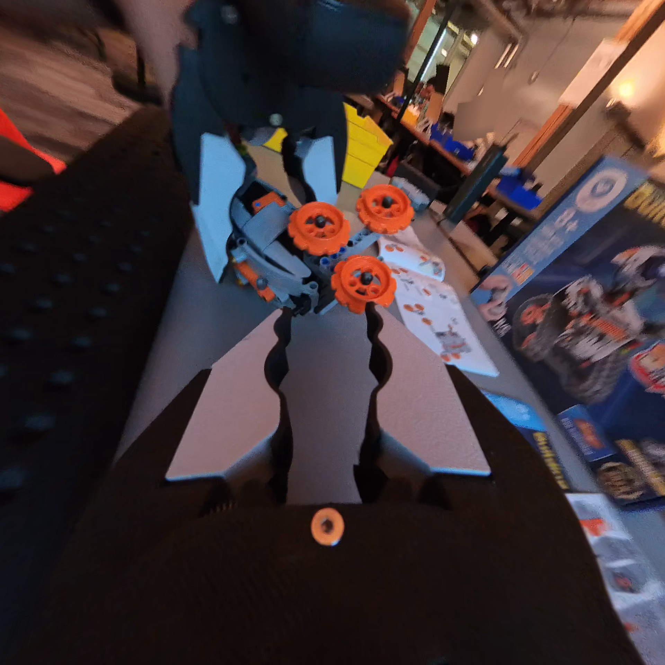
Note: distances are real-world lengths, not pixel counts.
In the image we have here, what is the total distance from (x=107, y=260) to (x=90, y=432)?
0.115 m

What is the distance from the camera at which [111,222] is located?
0.670 feet

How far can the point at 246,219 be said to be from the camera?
21.1 centimetres

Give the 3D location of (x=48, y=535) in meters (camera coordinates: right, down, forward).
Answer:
(-0.098, 0.070, 0.097)

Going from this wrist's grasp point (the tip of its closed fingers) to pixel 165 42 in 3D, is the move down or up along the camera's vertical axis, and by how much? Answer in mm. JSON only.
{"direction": "up", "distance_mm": 151}

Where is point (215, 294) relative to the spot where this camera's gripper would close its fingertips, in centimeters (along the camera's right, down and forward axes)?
(-9.5, -1.8, 7.6)

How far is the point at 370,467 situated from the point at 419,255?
360 millimetres

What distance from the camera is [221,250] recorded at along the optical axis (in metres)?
0.198

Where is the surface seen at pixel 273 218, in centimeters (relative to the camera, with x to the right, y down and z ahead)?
(-4.4, -8.5, 20.8)

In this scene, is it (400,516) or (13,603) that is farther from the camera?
(13,603)

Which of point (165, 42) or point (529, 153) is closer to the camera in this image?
point (165, 42)

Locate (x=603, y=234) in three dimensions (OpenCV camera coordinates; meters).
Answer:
(0.306, -0.111, 0.316)

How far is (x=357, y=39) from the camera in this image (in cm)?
8.6

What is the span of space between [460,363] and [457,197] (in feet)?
2.058

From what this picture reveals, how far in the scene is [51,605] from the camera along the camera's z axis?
0.044 m

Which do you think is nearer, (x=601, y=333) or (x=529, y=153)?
(x=601, y=333)

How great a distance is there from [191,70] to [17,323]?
0.147 meters

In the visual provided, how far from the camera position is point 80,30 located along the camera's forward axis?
8.353 ft

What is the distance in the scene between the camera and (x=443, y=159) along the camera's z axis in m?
2.632

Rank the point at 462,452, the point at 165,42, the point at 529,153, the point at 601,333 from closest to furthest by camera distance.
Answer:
the point at 462,452
the point at 165,42
the point at 601,333
the point at 529,153

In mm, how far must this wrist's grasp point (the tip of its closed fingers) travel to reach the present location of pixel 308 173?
107

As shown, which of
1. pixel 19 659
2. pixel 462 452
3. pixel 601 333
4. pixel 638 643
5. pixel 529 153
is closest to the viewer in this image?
pixel 19 659

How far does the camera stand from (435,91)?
2929 mm

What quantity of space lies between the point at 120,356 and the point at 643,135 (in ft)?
26.609

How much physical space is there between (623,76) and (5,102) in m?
7.130

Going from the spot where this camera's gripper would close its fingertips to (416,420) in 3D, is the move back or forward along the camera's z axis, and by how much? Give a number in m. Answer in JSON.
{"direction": "back", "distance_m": 0.079}

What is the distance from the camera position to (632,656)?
0.132ft
